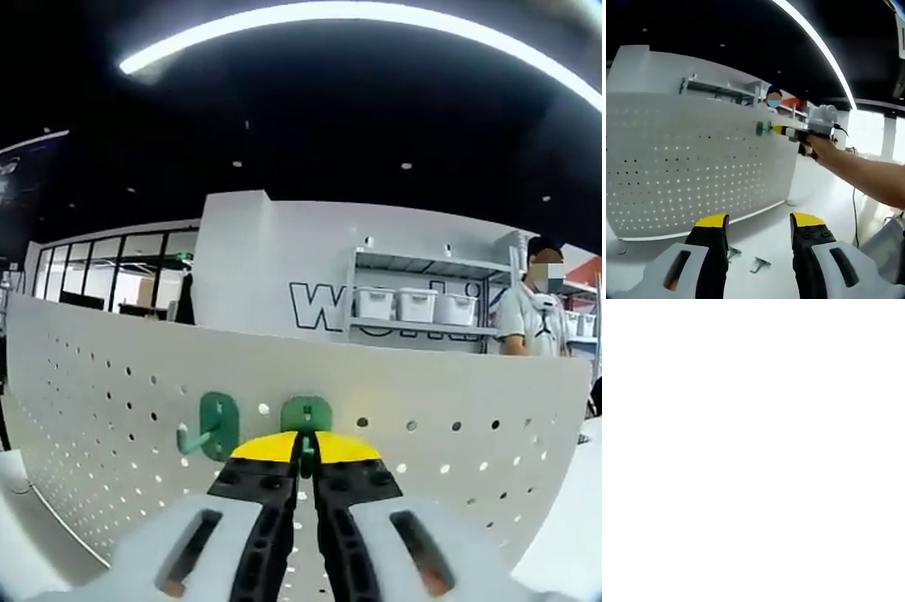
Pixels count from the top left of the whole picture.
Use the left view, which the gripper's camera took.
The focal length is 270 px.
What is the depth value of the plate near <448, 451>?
4.3in

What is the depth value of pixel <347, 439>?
3.8in

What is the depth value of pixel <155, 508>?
5.3in

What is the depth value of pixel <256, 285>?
104.6in

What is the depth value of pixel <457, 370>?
4.5in

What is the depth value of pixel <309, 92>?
58.9in

